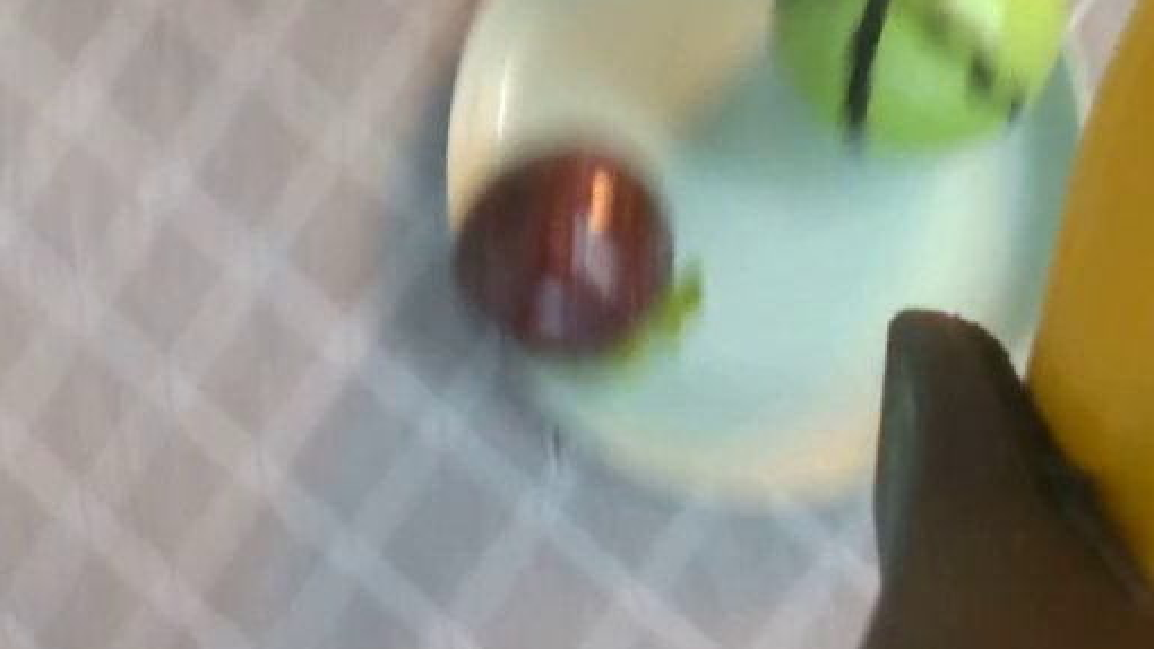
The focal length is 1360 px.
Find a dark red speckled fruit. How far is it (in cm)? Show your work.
Pixel: (566, 247)
Edges: (505, 329), (632, 170)
Size in the image = sqrt((632 - 505)**2 + (329 - 170)**2) = 203 px
Physical size ~ 6.3 cm
Depth = focal length * physical size / size in the image = 1360 * 6.3 / 203 = 42.2 cm
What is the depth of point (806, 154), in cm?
44.3
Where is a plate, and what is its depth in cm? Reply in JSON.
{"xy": [621, 30], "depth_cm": 45.6}
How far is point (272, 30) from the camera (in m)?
0.48
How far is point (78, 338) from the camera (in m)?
0.50
